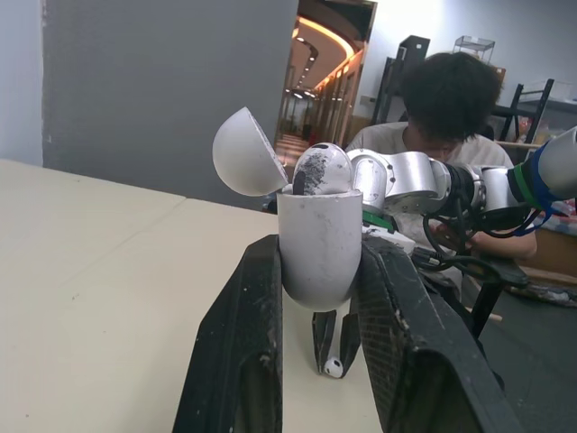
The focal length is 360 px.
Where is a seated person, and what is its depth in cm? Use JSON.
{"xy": [441, 100], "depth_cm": 79.8}
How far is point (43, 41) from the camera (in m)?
0.754
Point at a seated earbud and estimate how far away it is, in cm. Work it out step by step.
Pixel: (321, 170)
Edges: (295, 169), (352, 169)
Size in the image = 352 - 295 = 57 px
True size: about 1.4 cm
Distance from the camera = focal length * true size / size in the image = 360 * 1.4 / 57 = 8.8 cm
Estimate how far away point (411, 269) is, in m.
0.073
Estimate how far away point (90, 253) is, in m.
0.410
